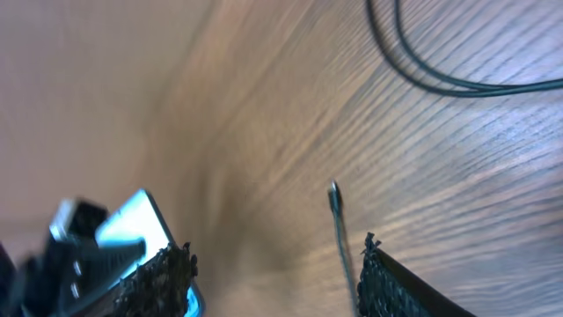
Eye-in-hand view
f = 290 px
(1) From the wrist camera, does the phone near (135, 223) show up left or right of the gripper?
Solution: left
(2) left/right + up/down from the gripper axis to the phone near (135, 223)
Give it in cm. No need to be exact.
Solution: 15 to the left, then 11 down
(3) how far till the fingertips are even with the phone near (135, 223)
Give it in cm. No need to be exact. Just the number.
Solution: 16
